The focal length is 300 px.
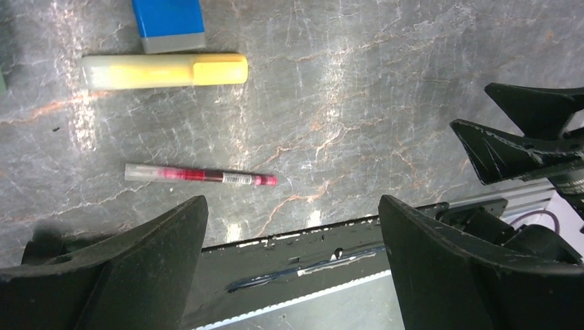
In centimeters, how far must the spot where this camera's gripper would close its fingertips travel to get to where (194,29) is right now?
14.9

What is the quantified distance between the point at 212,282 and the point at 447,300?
1.023 feet

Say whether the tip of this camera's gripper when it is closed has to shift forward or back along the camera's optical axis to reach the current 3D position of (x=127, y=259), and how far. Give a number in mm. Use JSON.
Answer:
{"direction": "back", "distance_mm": 71}

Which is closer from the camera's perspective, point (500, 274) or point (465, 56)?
point (500, 274)

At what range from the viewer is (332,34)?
0.280 m

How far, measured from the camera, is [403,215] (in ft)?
0.382

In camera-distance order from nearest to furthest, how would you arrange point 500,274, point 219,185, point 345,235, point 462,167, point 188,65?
point 500,274
point 188,65
point 219,185
point 345,235
point 462,167

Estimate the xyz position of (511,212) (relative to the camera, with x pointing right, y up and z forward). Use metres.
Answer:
(0.458, -0.100, 0.629)

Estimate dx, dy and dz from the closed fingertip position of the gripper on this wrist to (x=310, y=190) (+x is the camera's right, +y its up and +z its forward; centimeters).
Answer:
(1.9, -1.0, 20.4)

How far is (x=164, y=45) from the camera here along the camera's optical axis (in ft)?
0.679

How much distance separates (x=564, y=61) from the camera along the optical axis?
0.472 meters

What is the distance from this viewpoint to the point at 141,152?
25.1 centimetres

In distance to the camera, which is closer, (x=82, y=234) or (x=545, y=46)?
(x=82, y=234)

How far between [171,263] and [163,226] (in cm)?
1.4

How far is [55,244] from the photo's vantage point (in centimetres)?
23.7

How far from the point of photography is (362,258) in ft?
1.483

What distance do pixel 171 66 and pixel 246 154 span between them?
10.7cm

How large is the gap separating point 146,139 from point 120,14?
0.311ft

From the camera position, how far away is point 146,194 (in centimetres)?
26.9

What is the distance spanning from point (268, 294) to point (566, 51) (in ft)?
1.906

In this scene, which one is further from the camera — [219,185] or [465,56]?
[465,56]

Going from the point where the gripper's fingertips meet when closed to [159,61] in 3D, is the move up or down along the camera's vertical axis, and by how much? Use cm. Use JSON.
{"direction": "up", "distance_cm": 9.6}

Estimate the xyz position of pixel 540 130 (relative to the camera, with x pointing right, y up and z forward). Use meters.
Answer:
(0.298, 0.044, 0.361)

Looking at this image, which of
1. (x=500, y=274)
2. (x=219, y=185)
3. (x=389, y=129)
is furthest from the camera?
(x=389, y=129)

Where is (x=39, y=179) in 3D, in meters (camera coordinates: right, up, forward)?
(-0.198, -0.011, 0.227)

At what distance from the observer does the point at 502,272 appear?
0.201 feet

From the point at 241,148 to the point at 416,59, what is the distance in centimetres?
22.3
